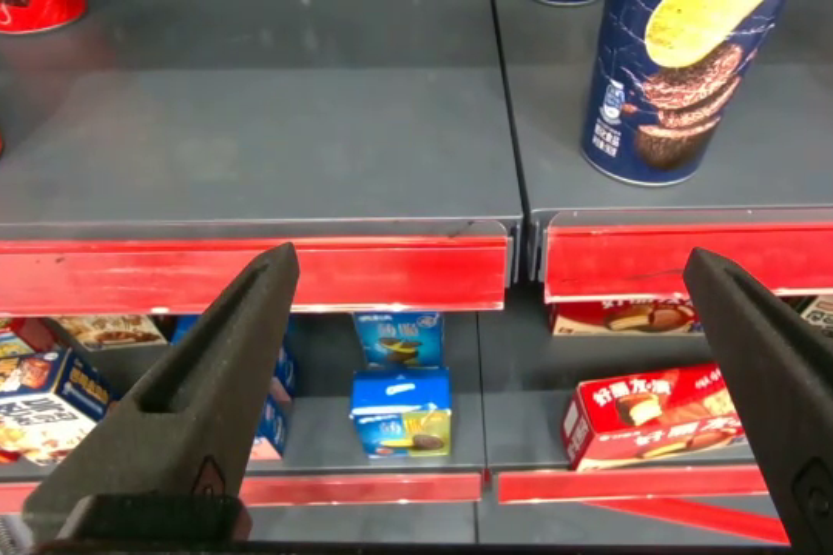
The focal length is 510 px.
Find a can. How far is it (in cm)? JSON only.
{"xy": [679, 45], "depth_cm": 21.2}
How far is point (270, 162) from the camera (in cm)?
28.2
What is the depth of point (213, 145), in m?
0.290
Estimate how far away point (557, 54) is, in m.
0.346
